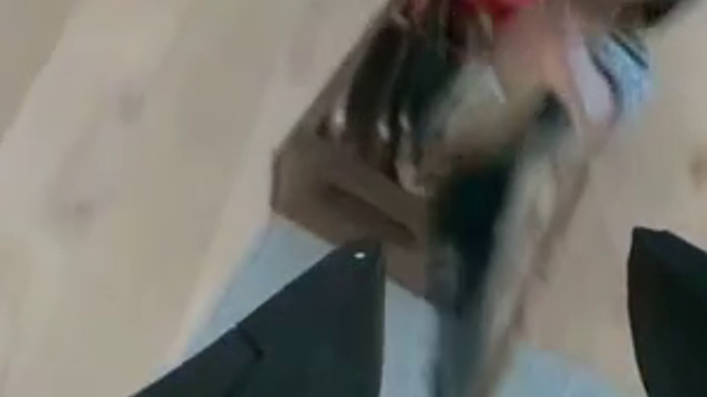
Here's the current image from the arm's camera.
**Question:** What depth does the camera see the spot at x=409, y=47 at? Answer in a sentence.
**Answer:** Its depth is about 26.3 cm.

**Question:** Depth to the spot at x=367, y=379, please. Tell me briefly.
**Answer:** Looks like 9.2 cm.

**Question:** How far from the camera would you say the spot at x=276, y=110 is? Tell me briefly.
**Answer:** 33.6 cm or so.

**Question:** Give me the range from the camera to the spot at x=40, y=316. Answer in a sentence.
**Answer:** The spot at x=40, y=316 sits about 29.2 cm away.

**Question:** Depth to the spot at x=22, y=281, please. Answer in a sentence.
**Answer:** The spot at x=22, y=281 sits about 29.6 cm away.

